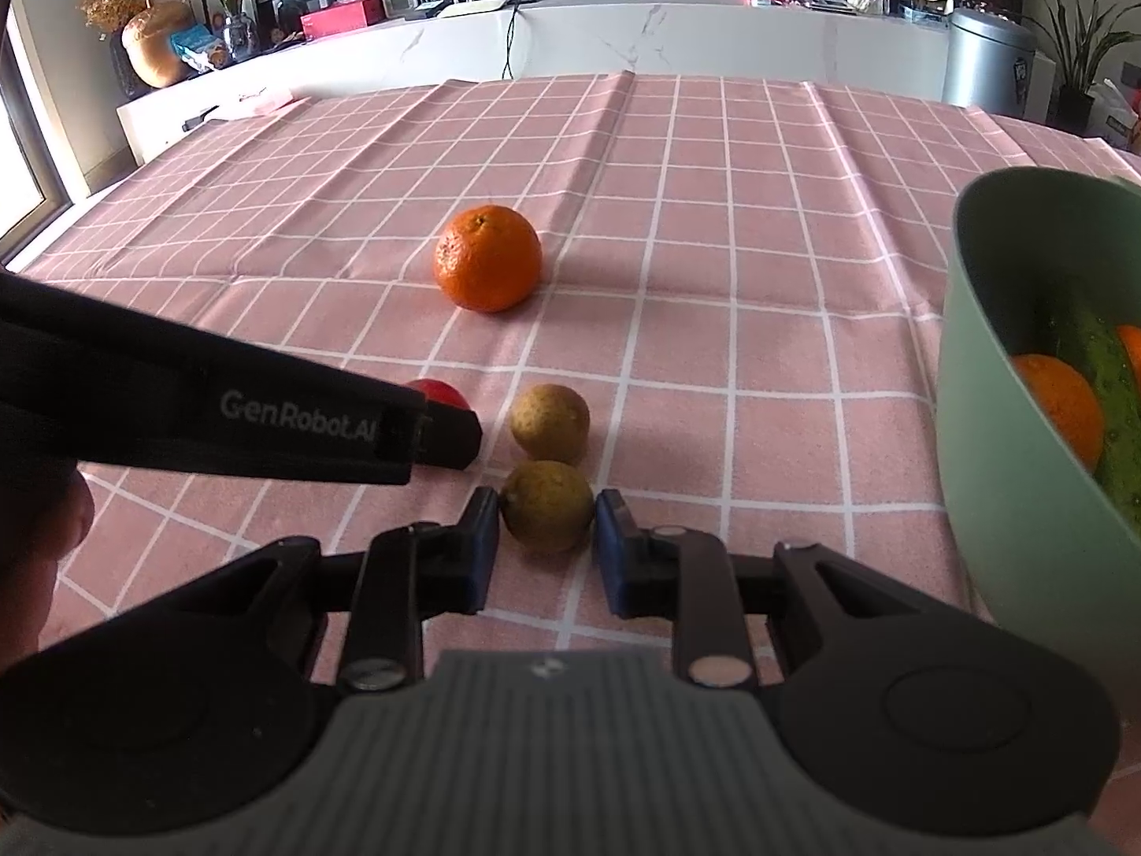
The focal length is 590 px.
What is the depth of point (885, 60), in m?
1.29
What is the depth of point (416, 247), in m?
0.30
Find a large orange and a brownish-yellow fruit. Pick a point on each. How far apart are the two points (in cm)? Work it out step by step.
Large orange: pixel (489, 257), depth ≈ 22.9 cm
Brownish-yellow fruit: pixel (546, 498), depth ≈ 14.0 cm
Difference across the image ≈ 7.7 cm
Depth difference = 22.9 - 14.0 = 8.9 cm
Total distance = sqrt(difference across the image^2 + depth difference^2) = sqrt(7.7^2 + 8.9^2) = 11.8 cm
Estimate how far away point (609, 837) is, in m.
0.04
